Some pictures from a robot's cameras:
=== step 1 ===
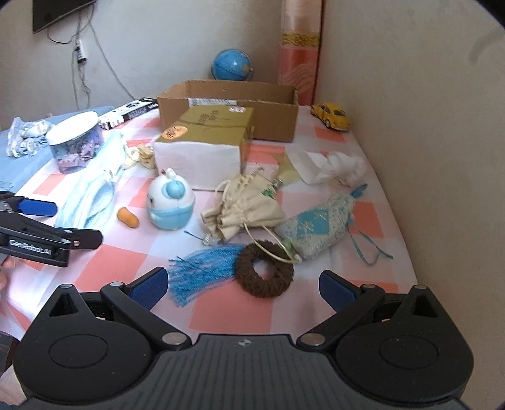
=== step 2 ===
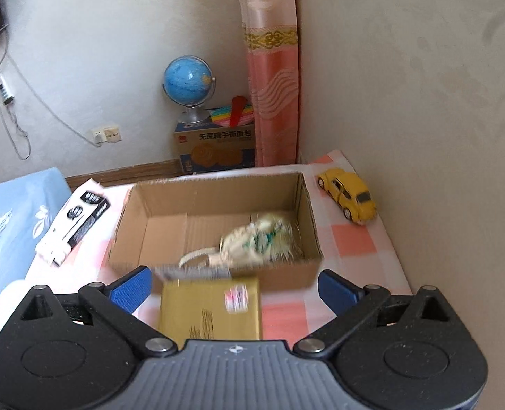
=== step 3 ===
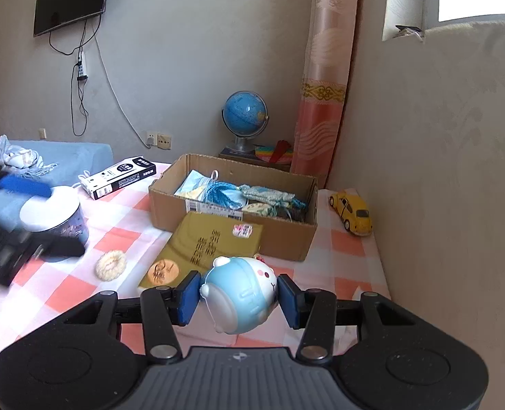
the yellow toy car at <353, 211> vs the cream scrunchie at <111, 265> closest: the cream scrunchie
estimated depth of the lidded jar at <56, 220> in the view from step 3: 25.5 cm
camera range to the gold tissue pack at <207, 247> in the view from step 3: 25.3 cm
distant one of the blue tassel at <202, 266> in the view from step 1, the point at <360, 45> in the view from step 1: the point at <360, 45> in the view from step 1
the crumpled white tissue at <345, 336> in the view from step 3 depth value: 21.3 cm
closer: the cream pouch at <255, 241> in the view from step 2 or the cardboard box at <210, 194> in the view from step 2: the cream pouch
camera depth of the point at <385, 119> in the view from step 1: 28.1 cm
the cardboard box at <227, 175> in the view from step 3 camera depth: 43.7 cm
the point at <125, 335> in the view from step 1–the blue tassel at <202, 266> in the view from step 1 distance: 13.3 cm
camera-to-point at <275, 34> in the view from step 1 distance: 98.1 cm
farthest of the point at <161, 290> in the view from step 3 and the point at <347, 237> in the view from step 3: the point at <347, 237> in the view from step 3
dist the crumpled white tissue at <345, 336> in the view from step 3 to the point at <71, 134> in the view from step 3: 196.1 cm
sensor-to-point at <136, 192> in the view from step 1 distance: 25.9 cm
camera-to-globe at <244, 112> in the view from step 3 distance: 106.3 cm
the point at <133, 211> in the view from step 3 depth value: 39.7 cm
